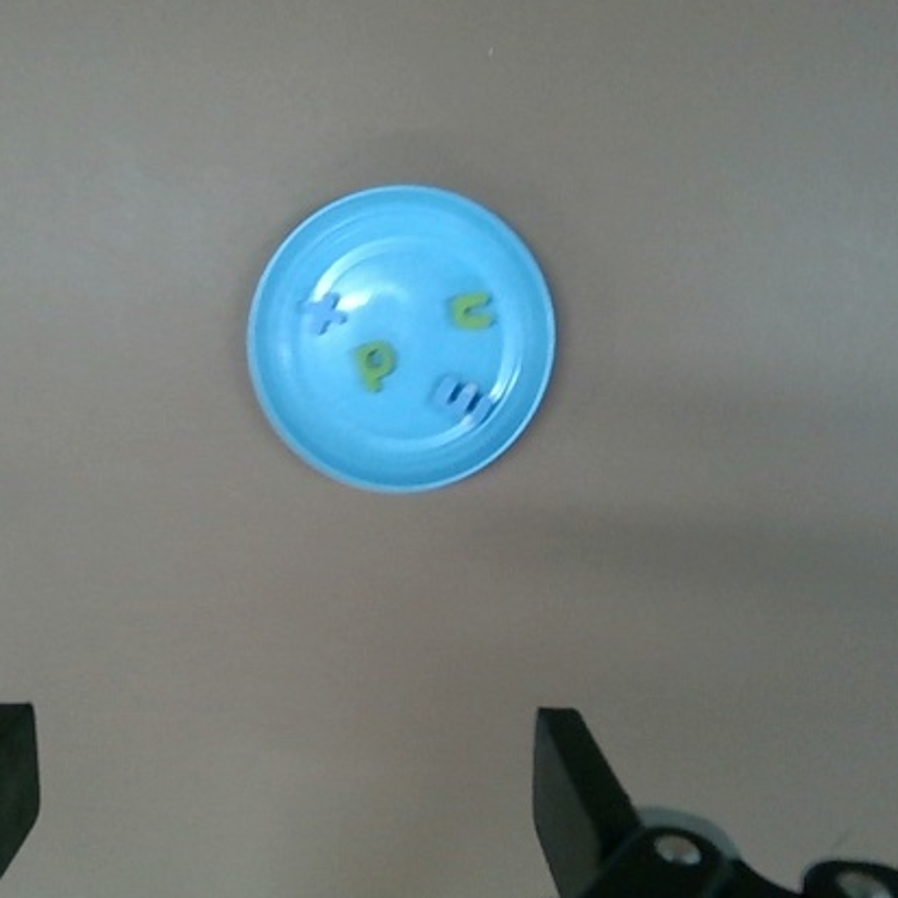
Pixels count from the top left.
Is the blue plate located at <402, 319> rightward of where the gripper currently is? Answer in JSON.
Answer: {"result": true}
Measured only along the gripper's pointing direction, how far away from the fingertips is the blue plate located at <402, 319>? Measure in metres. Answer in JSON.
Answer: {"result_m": 0.42}
